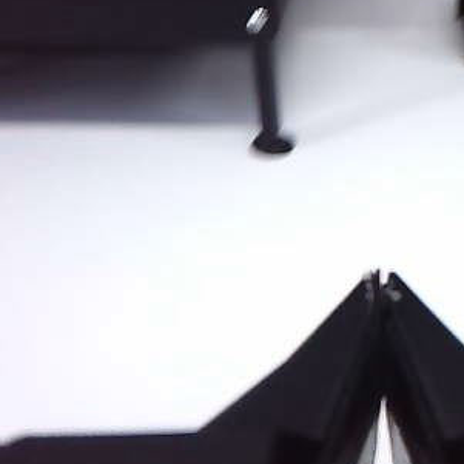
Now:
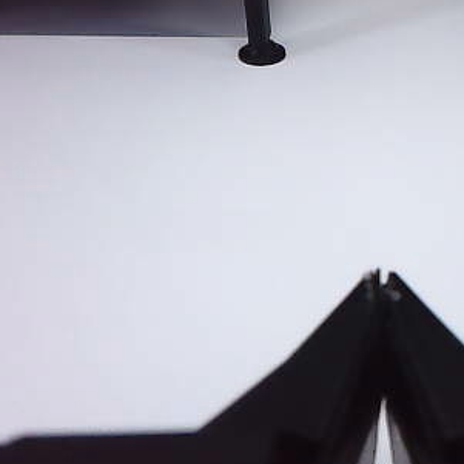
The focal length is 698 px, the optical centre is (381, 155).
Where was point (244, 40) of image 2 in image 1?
[256, 131]
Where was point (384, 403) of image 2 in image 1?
on the gripper
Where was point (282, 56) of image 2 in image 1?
[293, 145]
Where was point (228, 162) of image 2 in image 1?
[239, 256]
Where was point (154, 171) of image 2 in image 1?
[171, 266]
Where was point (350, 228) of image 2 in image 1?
hidden
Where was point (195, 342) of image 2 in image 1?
hidden
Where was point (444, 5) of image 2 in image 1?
[443, 92]
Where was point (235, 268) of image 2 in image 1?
[244, 366]
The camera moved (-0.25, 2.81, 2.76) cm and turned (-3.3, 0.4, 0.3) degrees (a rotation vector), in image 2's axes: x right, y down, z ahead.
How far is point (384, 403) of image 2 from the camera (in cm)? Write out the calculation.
Same point in image 1: it moves with the camera, so can't triangulate
Depth ≈ 11.6 cm
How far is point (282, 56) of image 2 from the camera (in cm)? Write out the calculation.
Same point in image 1: (293, 145)
Lens distortion: small
Corrected for the turn = (293, 145) rotated by (3.3, -0.4, -0.3) degrees = (288, 105)
Disparity in y = 105 - 56 = 49 px
Pixels from centre = 105 - 155 = -50 px
Depth = (focal length * move down - pixels from centre * move ahead) / disparity = (698 * 2.81 - (-50) * 2.76) / 49 = (1961.38 - (-138)) / 49 = 2099.38 / 49 = 42.8 cm
